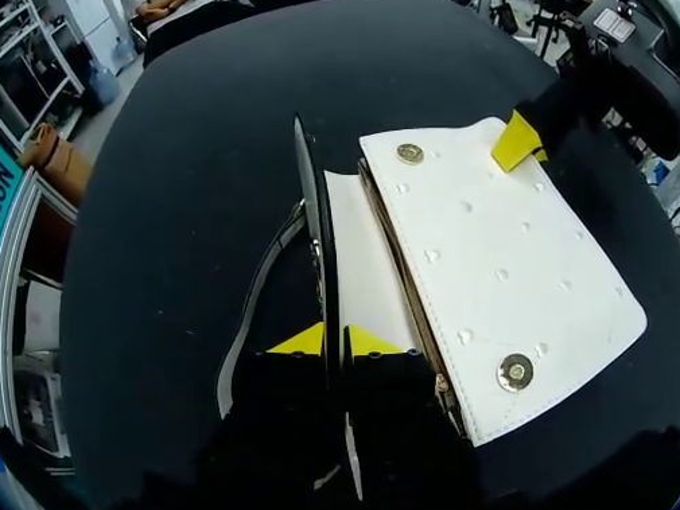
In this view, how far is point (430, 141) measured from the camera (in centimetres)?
19.4

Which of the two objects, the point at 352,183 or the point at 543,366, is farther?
the point at 352,183

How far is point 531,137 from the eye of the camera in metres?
0.14

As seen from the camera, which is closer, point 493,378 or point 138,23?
point 493,378

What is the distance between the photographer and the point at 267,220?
0.703 ft

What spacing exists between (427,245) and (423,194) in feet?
0.12

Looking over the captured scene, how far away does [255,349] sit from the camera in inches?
6.88

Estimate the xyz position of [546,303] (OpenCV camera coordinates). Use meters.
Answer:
(0.118, 0.031, 0.132)

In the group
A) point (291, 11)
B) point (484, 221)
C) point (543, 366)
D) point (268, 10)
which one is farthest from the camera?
point (268, 10)

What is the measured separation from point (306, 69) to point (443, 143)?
221 millimetres

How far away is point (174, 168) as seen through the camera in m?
0.26

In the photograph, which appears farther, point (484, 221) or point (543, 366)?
point (484, 221)

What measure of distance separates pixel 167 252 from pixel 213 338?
9.0 centimetres

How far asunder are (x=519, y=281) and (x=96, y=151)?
119.27 inches

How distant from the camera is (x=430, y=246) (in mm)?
162

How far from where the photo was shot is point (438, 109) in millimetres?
246

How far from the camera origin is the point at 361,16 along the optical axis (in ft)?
1.22

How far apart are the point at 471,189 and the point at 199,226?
0.699 feet

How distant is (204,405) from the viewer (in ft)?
0.53

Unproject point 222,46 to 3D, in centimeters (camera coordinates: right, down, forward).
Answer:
(-21.6, -37.5, 38.5)

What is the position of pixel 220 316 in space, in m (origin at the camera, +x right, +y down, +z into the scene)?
(-0.084, 0.045, 0.186)

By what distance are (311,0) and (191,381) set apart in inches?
42.70

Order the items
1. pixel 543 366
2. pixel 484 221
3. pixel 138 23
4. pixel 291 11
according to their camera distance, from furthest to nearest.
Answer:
pixel 138 23 → pixel 291 11 → pixel 484 221 → pixel 543 366
